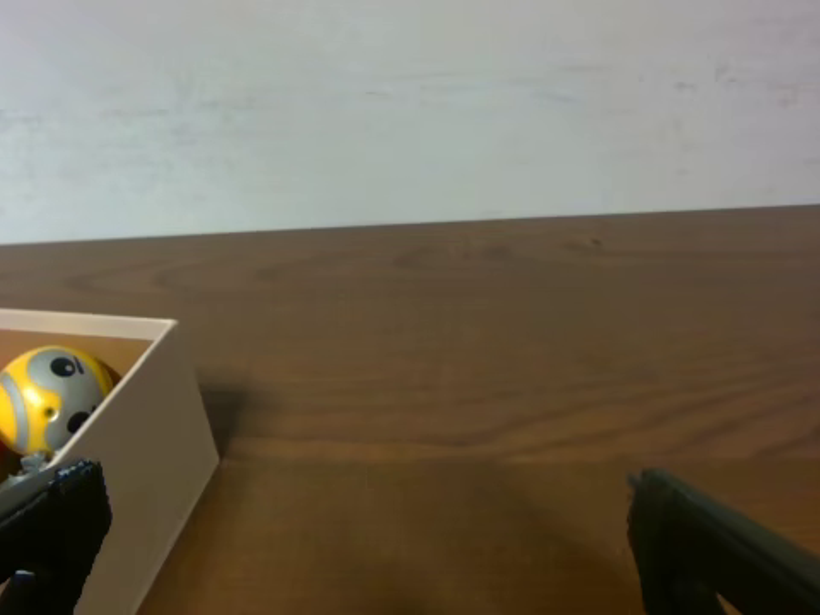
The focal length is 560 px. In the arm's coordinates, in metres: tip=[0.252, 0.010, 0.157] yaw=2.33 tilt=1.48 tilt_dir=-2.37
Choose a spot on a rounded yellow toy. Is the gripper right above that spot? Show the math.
Rounded yellow toy: pixel (52, 386)
Going straight down, the gripper lands: below the image
Error right in the image ≈ -0.164 m
Error up in the image ≈ 0.150 m
Image right, in the arm's axes = (cos(yaw), sin(yaw)) = (cos(2.33), sin(2.33)) = (-0.688, 0.725)
Image up, in the arm's axes = (-sin(yaw), cos(yaw)) = (-0.725, -0.688)
Move = error right × image right + error up × image up = -0.164 × (-0.688, 0.725) + 0.150 × (-0.725, -0.688) = (0.004, -0.222) m
New position = tip + move = (0.252, 0.010) + (0.004, -0.222) = (0.256, -0.212) m
Length of the move = √(0.004² + (-0.222)²) = 0.222 m
Lined up (within 0.02 m)? 0.222 ≥ 0.02, so no
